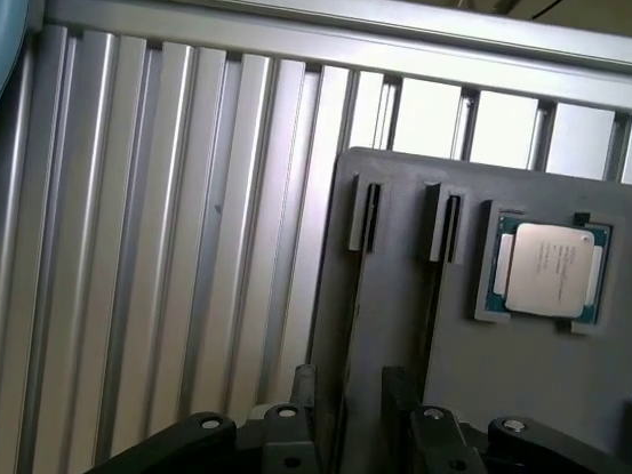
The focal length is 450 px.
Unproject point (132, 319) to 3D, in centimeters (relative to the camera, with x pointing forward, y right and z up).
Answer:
(22.6, -9.3, -4.2)

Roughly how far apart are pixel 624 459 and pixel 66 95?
0.333 m

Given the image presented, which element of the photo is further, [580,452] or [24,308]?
[24,308]

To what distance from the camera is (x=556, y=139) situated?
0.743 ft

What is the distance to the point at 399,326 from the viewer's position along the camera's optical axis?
221 millimetres

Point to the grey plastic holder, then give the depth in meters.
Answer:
(544,372), 0.222 meters

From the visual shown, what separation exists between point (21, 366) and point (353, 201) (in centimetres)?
18.8

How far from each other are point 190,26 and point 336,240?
128 mm

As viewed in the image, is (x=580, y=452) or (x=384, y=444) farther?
(x=384, y=444)

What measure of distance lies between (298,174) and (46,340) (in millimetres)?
155

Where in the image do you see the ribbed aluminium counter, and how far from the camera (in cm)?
(177,257), 22.6 cm

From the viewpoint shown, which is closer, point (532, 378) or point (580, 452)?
point (580, 452)

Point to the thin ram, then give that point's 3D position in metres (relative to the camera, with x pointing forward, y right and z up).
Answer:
[372, 216], at (0.200, 0.025, 0.009)

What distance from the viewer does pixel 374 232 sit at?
0.198m

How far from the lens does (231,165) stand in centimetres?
22.6

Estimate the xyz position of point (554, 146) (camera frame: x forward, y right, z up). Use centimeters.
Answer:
(22.7, 12.0, 4.5)

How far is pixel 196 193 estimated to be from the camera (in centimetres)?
22.6

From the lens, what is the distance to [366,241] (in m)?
0.192

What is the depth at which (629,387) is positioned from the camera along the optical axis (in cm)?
22.2

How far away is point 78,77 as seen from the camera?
8.82 inches
